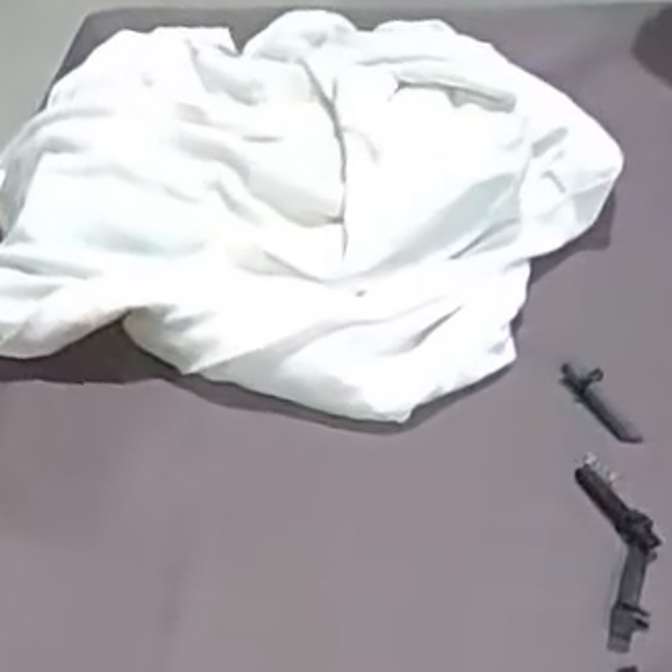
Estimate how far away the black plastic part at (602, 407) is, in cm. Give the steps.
Endpoints: (568, 362), (635, 443)
Real size ≈ 3.4 cm
Size in pixels = √((635 − 568)² + (443 − 362)²) = 105 px
Focal length ≈ 1220 px
Distance from the camera = focal length × real size / size in pixels = 1220 × 3.4 / 105 = 39.5 cm
